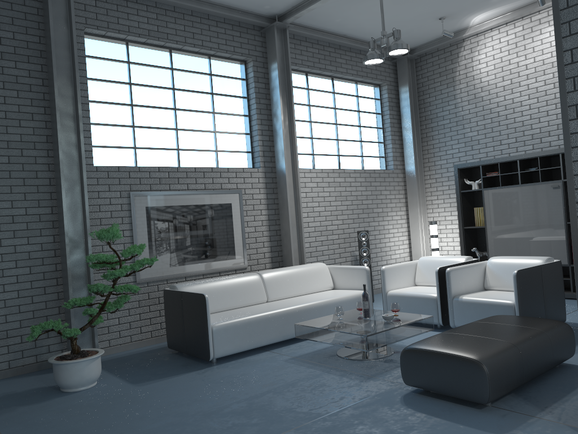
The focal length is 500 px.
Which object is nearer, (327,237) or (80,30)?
(80,30)

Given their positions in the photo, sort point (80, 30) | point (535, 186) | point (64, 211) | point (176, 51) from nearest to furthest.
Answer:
point (64, 211) → point (80, 30) → point (176, 51) → point (535, 186)

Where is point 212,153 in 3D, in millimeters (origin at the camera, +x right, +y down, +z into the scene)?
(-991, -815, 6483)

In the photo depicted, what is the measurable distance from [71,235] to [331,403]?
3.07 metres

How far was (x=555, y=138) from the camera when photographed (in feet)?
22.8

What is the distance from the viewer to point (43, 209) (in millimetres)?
4982

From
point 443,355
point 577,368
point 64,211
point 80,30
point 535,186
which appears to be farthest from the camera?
point 535,186

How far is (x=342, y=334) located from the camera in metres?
4.62

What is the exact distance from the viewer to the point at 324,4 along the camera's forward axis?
643 centimetres

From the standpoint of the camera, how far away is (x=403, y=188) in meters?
8.63

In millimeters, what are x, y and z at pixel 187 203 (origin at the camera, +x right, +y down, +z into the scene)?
(-1216, -158, 5973)

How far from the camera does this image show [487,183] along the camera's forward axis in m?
7.26

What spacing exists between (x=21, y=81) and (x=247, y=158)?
2859 millimetres

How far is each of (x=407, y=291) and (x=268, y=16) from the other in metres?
3.98

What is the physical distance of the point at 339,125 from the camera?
8.01 metres

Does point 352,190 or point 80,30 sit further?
point 352,190

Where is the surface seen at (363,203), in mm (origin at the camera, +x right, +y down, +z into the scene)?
(1191, -220, 7971)

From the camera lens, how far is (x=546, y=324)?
3743 mm

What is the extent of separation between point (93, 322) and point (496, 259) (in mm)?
4067

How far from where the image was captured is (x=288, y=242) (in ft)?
21.8

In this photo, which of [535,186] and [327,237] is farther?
[327,237]

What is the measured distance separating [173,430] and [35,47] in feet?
13.2

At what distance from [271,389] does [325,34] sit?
17.7 feet
